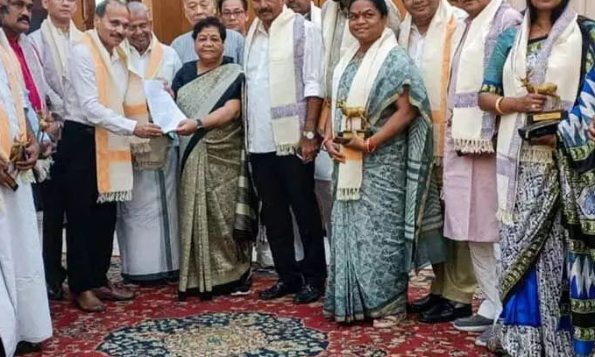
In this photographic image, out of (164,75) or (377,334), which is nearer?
(377,334)

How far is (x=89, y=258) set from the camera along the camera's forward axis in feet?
15.7

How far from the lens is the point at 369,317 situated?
4.36 metres

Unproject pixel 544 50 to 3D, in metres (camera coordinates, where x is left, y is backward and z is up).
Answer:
(-1.00, -3.51, 0.52)

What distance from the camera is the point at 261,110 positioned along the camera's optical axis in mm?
4836

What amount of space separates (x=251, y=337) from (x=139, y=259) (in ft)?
4.44

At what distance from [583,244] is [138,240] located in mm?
2760

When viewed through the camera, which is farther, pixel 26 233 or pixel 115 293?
pixel 115 293

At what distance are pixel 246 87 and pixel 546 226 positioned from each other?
2049mm

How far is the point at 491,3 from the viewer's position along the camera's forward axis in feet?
13.4

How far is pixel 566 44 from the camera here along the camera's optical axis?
3.47 meters

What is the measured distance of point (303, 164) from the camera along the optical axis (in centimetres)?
483

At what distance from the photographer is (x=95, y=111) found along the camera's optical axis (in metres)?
4.63

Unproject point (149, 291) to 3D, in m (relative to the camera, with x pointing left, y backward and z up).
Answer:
(0.92, -5.17, -0.70)

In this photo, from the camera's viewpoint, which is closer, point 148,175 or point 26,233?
point 26,233

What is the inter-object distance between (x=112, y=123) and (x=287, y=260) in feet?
4.25

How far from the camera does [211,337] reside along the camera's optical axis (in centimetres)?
415

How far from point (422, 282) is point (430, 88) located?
51.8 inches

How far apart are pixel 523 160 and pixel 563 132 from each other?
245 millimetres

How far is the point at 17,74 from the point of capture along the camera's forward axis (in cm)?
394

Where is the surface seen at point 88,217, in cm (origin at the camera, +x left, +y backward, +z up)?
(119, -476, -22)
